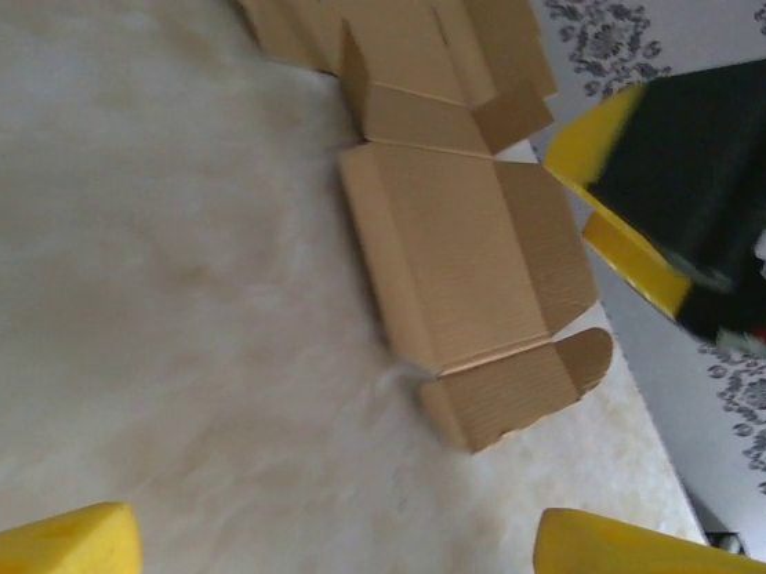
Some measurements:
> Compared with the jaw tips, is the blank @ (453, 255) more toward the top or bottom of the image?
top
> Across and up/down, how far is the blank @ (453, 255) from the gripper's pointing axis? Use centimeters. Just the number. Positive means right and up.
[7.8, -4.0]
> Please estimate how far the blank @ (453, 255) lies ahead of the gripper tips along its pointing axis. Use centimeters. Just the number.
28.3
